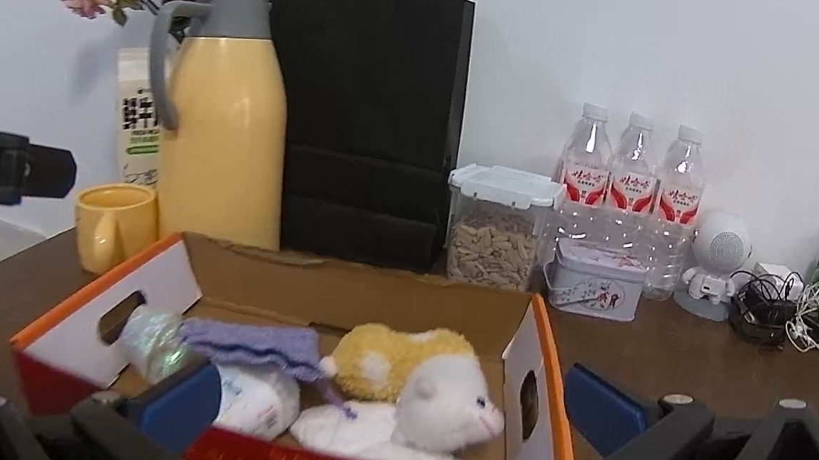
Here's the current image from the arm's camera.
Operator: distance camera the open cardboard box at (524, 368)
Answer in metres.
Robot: Roughly 0.381 metres.
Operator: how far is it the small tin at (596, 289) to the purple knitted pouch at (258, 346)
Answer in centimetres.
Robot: Approximately 38.6 centimetres.
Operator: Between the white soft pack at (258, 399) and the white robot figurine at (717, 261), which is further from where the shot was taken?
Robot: The white robot figurine is the more distant one.
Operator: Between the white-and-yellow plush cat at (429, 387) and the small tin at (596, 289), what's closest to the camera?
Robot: That's the white-and-yellow plush cat.
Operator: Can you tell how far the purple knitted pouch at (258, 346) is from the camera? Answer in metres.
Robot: It's roughly 0.321 metres from the lens.
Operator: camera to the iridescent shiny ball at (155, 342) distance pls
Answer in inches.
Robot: Estimated at 13.3 inches.
